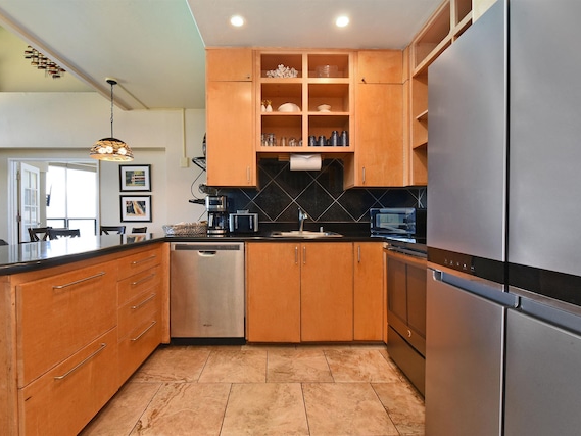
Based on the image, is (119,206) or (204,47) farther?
(119,206)

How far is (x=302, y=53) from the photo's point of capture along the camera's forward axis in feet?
7.65

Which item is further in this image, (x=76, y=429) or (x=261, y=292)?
(x=261, y=292)

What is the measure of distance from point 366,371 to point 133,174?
4.12 metres

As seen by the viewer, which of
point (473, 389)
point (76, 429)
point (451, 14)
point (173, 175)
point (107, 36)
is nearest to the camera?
point (473, 389)

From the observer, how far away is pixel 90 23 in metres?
2.15

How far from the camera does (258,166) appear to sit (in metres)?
2.74

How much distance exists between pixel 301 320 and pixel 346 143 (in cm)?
153

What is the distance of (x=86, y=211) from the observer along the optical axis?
6.58m

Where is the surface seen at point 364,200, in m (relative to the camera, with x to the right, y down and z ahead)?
(0.73, -0.17, 2.79)

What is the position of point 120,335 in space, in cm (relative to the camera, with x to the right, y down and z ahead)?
(-96, 66, 153)

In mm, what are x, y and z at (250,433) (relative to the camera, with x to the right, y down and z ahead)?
(-195, 1043, 1331)

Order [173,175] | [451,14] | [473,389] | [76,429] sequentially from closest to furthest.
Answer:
[473,389] → [76,429] → [451,14] → [173,175]

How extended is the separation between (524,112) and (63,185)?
8264mm

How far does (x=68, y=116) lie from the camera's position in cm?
389

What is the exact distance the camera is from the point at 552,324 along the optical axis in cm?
65

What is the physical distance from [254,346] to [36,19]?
10.2 ft

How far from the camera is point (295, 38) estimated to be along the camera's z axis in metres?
2.19

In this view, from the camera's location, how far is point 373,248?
2.20 m

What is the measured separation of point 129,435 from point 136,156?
151 inches

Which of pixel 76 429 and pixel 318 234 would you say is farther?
pixel 318 234

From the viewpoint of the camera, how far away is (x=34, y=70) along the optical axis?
4221mm

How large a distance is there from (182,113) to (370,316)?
3560mm
